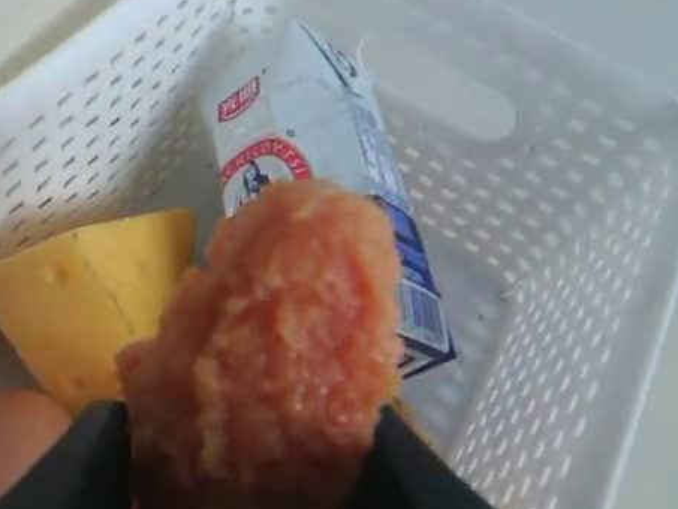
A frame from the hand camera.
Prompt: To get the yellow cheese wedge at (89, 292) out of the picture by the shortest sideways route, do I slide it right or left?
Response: left

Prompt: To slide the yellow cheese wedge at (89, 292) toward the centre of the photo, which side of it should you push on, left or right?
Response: left

